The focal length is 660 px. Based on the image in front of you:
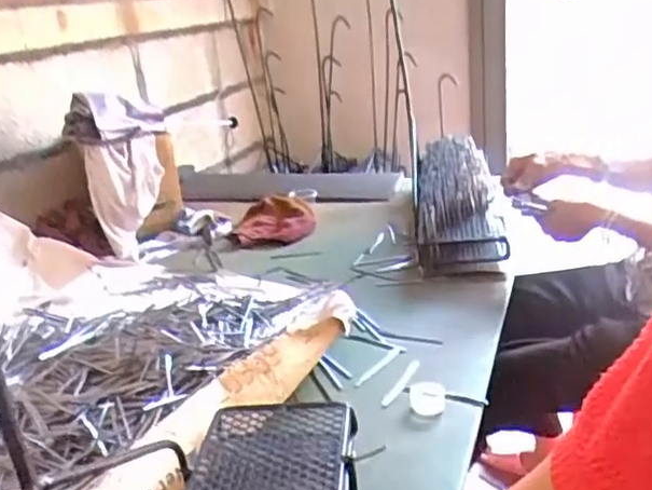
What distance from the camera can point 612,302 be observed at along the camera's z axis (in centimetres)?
127.3

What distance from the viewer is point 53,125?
165.1 cm

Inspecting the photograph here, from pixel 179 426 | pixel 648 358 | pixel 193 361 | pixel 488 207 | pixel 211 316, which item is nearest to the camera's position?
pixel 648 358

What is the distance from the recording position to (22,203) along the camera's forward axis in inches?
59.36

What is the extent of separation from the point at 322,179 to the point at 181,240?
451 millimetres

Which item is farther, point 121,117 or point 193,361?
point 121,117

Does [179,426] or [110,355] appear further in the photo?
[110,355]

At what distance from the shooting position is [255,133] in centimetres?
267.7

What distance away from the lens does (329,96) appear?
7.841ft

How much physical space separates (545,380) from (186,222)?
844 mm

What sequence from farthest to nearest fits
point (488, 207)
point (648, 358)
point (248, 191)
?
point (248, 191), point (488, 207), point (648, 358)

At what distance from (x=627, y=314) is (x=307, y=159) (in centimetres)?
177.2

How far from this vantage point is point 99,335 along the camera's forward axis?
1011 mm

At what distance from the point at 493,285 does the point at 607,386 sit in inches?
33.76

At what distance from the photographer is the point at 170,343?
2.980ft

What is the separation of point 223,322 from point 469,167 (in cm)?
67.0

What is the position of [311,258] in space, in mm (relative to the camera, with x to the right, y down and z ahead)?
(-29, 28, 1350)

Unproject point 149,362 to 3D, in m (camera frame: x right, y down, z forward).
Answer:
(-0.240, 0.159, 0.885)

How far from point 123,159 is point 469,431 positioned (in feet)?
3.19

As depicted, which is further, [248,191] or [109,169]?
[248,191]

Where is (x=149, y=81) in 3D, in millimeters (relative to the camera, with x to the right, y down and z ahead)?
(-650, -600, 2387)

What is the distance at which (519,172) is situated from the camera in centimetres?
112.3

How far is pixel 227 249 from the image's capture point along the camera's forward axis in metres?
1.44
